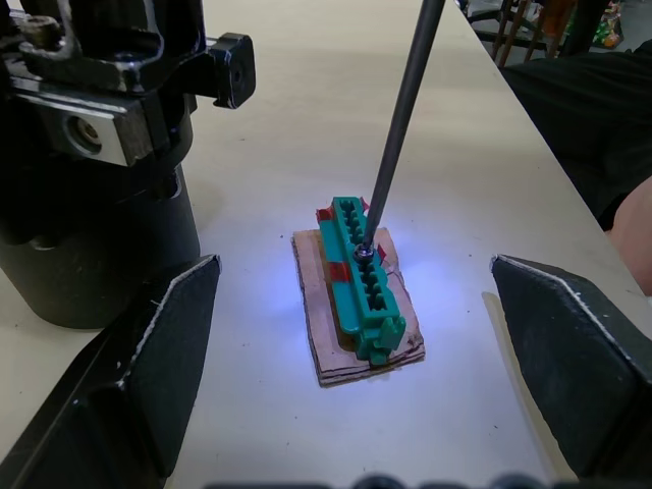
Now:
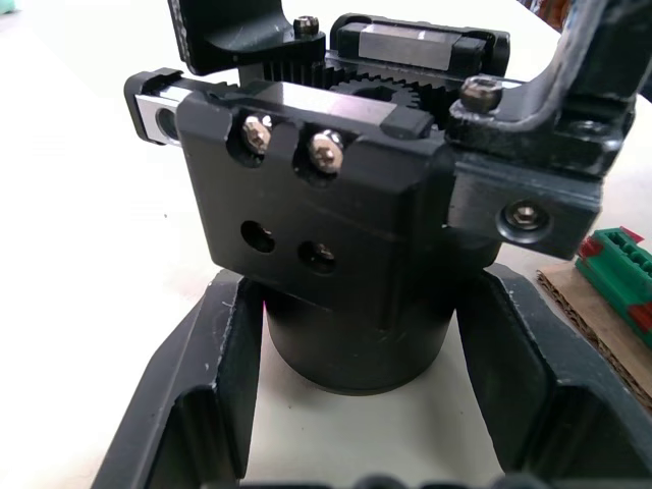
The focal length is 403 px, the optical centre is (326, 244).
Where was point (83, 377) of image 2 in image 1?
out of view
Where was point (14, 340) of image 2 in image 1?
out of view
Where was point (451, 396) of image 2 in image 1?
hidden
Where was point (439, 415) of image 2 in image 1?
hidden
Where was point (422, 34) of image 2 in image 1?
out of view
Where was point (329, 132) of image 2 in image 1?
out of view
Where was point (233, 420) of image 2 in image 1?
on the gripper
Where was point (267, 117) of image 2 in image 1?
out of view
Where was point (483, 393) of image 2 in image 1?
on the gripper
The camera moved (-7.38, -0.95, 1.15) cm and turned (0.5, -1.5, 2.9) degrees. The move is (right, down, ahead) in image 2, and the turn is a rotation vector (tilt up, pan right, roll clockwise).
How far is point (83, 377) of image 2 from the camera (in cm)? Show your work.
Same point in image 1: out of view, so can't triangulate
Depth by eye: about 9.4 cm
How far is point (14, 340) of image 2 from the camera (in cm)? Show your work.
Same point in image 1: out of view, so can't triangulate
Depth by eye: about 10.1 cm
